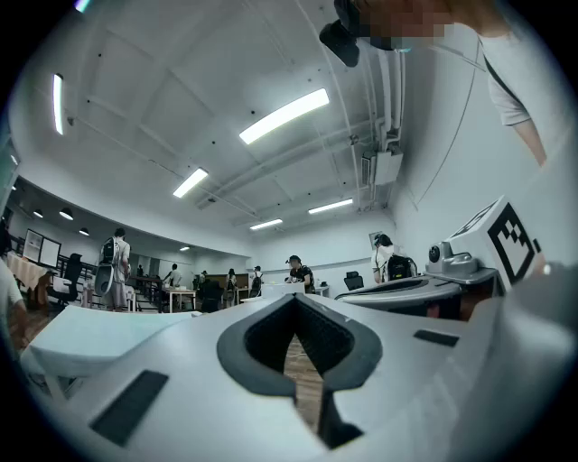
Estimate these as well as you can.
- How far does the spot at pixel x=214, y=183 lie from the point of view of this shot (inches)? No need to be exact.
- Its depth is about 129 in.
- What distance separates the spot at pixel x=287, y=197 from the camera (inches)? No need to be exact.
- The spot at pixel x=287, y=197 sits about 160 in away.
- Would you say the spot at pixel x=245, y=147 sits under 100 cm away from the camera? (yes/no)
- no
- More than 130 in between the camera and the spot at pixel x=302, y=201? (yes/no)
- yes
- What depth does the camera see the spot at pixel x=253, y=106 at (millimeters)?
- 1753 mm, roughly.
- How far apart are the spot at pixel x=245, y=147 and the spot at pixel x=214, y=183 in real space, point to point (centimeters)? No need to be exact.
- Just about 144 cm.
